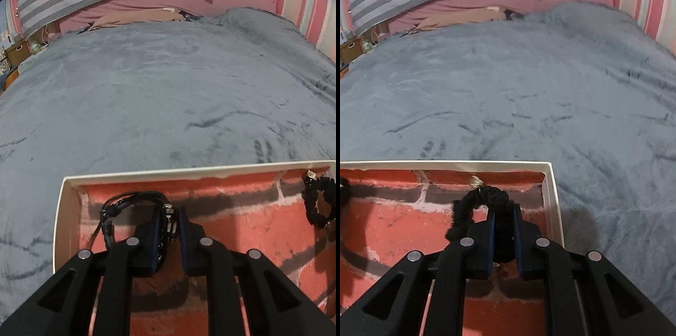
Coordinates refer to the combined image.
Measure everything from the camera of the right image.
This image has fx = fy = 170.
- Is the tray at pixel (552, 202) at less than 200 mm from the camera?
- yes
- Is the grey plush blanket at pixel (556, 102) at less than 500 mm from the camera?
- yes
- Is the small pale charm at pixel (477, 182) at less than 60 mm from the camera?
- no
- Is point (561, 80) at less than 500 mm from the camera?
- yes
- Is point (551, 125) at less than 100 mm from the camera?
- no
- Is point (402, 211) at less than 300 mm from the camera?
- yes
